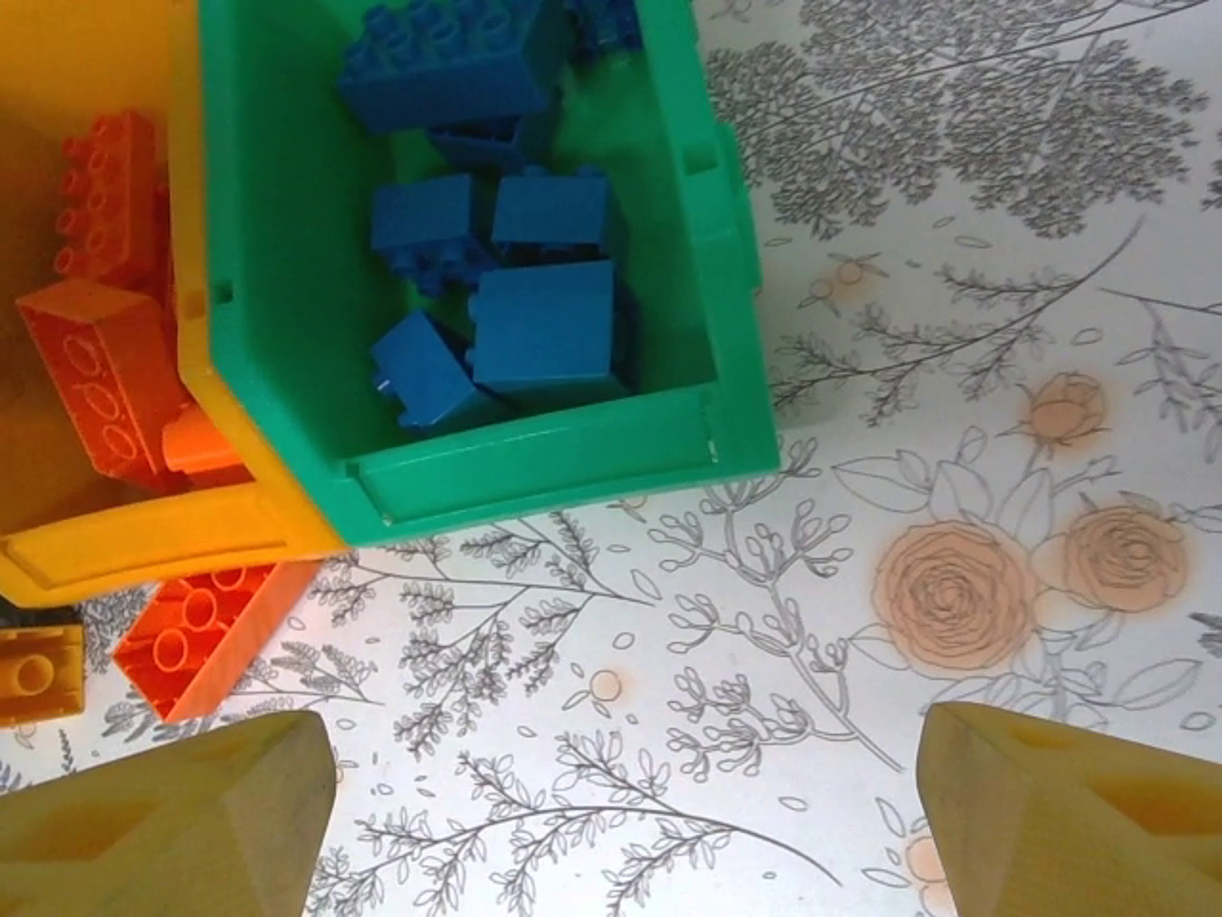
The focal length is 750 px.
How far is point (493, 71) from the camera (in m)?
0.200
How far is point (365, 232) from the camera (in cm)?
22.3
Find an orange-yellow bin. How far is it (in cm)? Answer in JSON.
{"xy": [83, 535], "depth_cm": 21.5}
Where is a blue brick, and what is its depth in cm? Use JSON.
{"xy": [434, 62], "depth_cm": 20.4}
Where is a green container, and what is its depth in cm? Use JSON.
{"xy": [302, 295], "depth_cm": 18.8}
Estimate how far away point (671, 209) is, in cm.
22.7
